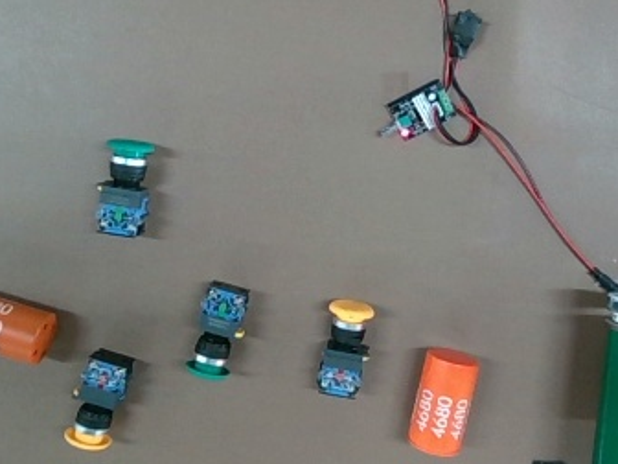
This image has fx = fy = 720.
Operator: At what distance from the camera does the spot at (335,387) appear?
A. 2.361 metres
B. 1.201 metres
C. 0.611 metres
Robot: C
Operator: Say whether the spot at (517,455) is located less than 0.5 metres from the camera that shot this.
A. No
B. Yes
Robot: A
